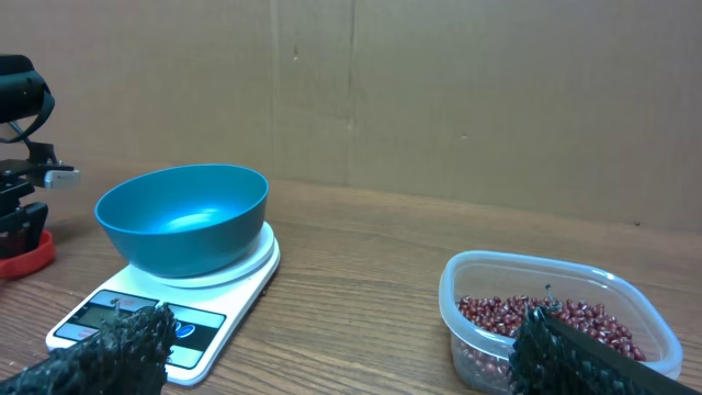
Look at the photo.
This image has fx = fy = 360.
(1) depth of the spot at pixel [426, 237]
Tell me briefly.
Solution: I'd say 49.9 cm.
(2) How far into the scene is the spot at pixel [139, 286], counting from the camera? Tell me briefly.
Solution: I'd estimate 35.4 cm.
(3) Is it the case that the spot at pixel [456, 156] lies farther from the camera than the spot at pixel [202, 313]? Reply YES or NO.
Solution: YES
